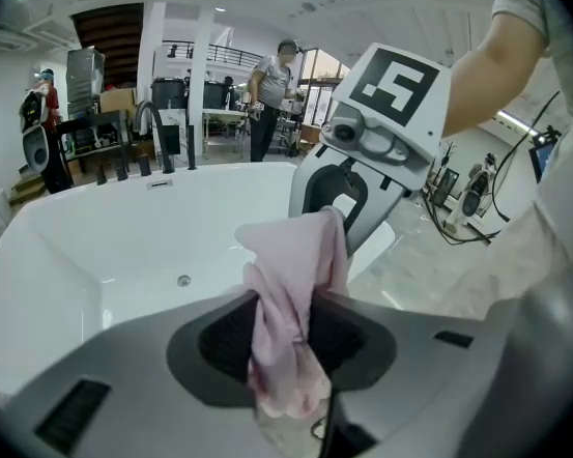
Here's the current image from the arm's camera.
Q1. Camera-to-surface at (375, 164) range? Tell me briefly.
A1. It's roughly 122 millimeters from the lens.

Q2. Can you measure the surface at (229, 218) to the surface at (155, 90)? Tell me briefly.
A2. Best guess: 2892 millimeters.

Q3. Measure how far the surface at (375, 164) and the surface at (392, 196) are from each other. Tell me briefly.
A3. Around 32 millimeters, point to point.

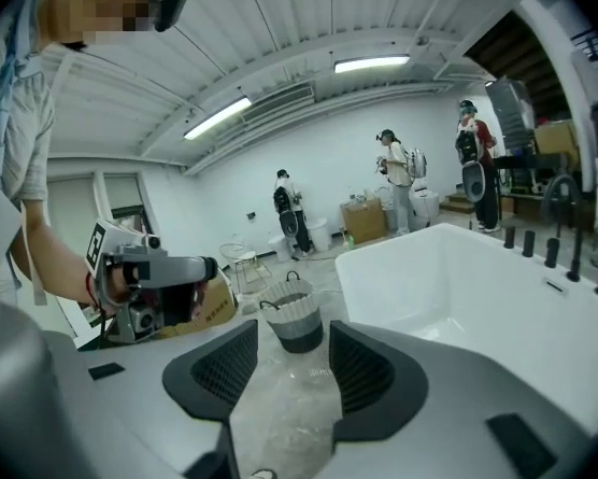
Q4. Camera-to-surface at (371, 215) range? Tell me briefly.
A4. It's roughly 2523 millimeters from the lens.

Q5. Can you measure the surface at (289, 167) to the basket near (297, 323)? Tell me briefly.
A5. Best guess: 3147 millimeters.

Q6. Measure how far the surface at (254, 230) and the surface at (147, 230) are from each other. Tell me briefly.
A6. Around 2279 millimeters, point to point.

